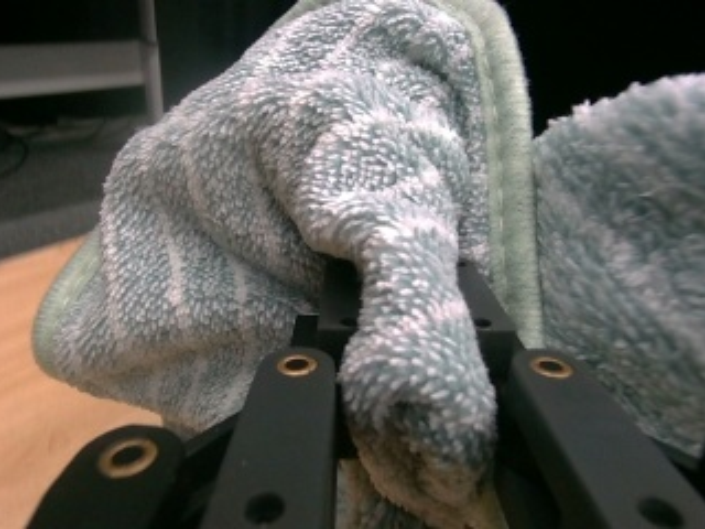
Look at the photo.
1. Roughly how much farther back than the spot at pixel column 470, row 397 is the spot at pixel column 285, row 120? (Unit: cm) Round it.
Behind the spot at pixel column 470, row 397, at a greater camera distance, sits the spot at pixel column 285, row 120, by 2 centimeters.
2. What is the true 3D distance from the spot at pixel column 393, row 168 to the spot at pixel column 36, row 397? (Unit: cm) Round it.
The distance from the spot at pixel column 393, row 168 to the spot at pixel column 36, row 397 is 30 centimeters.
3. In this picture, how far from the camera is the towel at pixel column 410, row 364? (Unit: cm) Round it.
The towel at pixel column 410, row 364 is at a depth of 7 centimeters.
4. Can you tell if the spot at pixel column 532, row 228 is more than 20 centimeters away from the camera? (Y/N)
N
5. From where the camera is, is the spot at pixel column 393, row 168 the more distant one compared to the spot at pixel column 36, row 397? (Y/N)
N
